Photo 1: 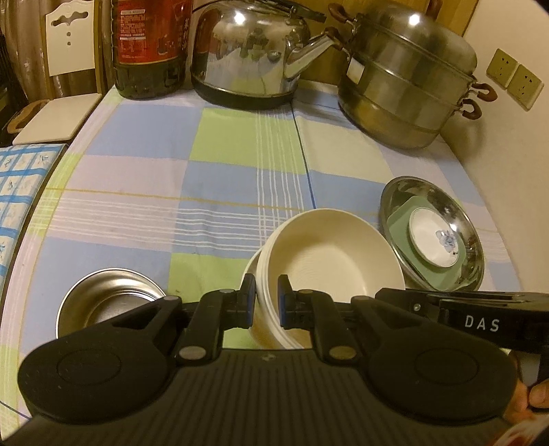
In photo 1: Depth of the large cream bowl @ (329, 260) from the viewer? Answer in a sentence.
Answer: Looking through the camera, the large cream bowl @ (329, 260) is about 8.0 inches away.
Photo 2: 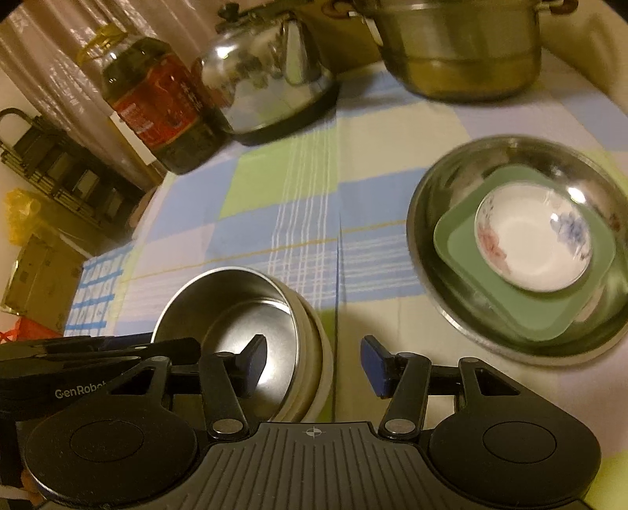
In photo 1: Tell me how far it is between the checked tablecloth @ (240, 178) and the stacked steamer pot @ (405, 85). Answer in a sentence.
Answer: The segment joining the checked tablecloth @ (240, 178) and the stacked steamer pot @ (405, 85) has a length of 13.1 inches.
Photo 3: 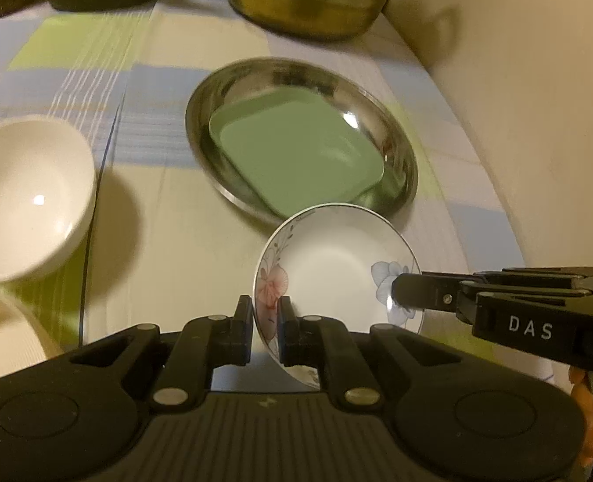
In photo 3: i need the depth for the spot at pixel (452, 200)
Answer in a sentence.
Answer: Measured from the camera, the spot at pixel (452, 200) is 13.6 inches away.
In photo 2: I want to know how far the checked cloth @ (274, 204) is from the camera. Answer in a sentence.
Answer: The scene depth at the checked cloth @ (274, 204) is 14.3 inches.
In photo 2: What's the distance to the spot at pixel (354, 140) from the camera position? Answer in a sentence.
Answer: Seen from the camera, the spot at pixel (354, 140) lies at a depth of 14.2 inches.
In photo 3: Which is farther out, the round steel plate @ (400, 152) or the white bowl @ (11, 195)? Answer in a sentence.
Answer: Between the round steel plate @ (400, 152) and the white bowl @ (11, 195), the more distant from the lens is the round steel plate.
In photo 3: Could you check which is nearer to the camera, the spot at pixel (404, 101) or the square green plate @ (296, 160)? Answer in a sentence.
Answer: Depth-wise, of the spot at pixel (404, 101) and the square green plate @ (296, 160), the nearer is the square green plate @ (296, 160).
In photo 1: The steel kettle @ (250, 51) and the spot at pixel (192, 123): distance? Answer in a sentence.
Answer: A straight line from the steel kettle @ (250, 51) to the spot at pixel (192, 123) would be 6.3 inches long.
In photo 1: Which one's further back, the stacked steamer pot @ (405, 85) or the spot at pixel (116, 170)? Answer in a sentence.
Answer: Of the stacked steamer pot @ (405, 85) and the spot at pixel (116, 170), the more distant from the viewpoint is the stacked steamer pot @ (405, 85).
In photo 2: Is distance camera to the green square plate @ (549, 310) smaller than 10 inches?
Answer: Yes.
